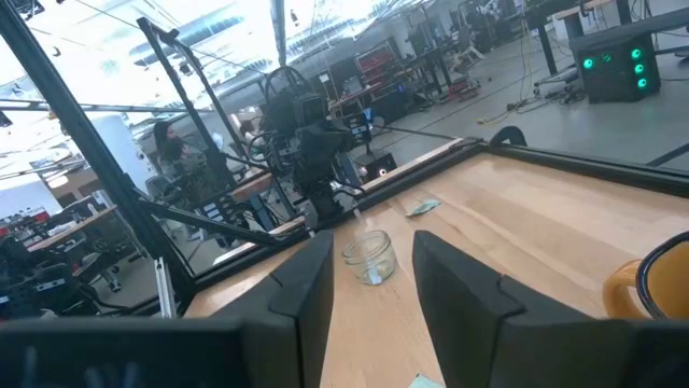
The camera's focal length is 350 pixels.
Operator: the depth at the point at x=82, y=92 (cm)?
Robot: Approximately 376.7 cm
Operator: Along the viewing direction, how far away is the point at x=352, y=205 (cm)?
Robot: Approximately 75.5 cm
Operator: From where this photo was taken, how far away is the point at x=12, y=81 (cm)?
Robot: Approximately 353.6 cm
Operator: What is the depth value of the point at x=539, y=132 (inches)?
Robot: Approximately 118.3 in
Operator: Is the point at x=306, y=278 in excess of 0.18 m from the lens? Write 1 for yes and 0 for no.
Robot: 0
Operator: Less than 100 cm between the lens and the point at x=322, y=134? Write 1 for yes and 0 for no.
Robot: 1
